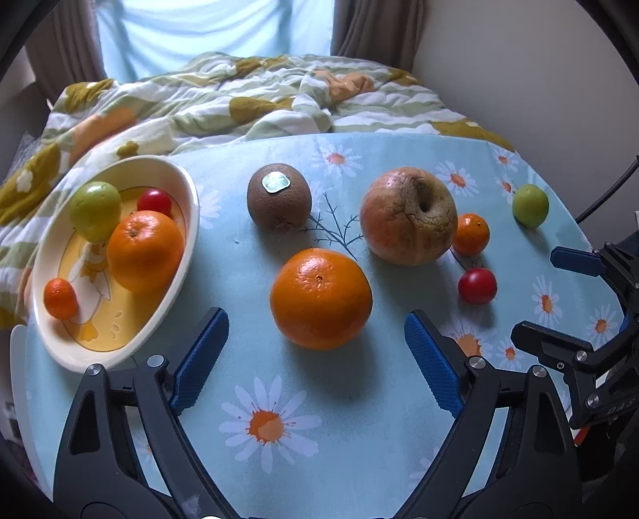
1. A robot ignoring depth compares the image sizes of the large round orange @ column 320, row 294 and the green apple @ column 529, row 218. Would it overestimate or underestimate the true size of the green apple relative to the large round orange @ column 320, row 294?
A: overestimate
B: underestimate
B
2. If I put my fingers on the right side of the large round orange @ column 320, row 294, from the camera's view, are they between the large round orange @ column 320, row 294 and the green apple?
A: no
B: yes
B
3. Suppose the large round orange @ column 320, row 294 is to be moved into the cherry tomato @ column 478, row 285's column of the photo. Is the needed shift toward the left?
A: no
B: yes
A
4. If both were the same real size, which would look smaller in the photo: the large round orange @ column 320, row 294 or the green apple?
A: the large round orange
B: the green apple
B
